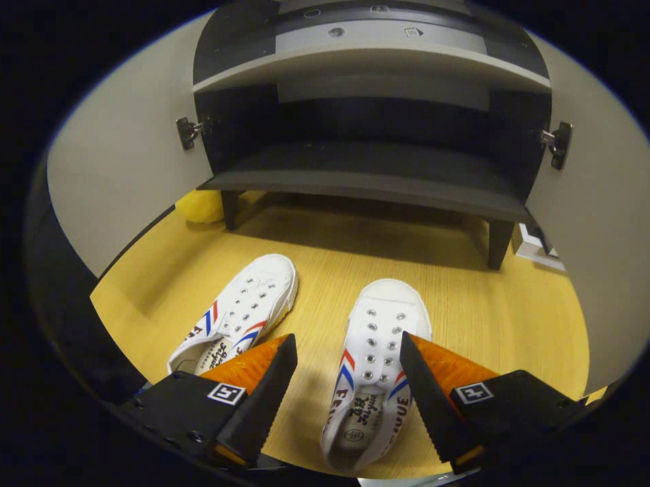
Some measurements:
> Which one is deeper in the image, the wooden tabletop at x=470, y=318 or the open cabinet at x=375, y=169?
open cabinet
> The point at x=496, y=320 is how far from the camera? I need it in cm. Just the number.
18.0
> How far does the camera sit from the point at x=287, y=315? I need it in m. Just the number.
0.223
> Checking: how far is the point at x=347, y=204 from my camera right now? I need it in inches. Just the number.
15.8
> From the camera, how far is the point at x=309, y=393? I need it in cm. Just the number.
15.0
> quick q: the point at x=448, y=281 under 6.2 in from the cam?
No.
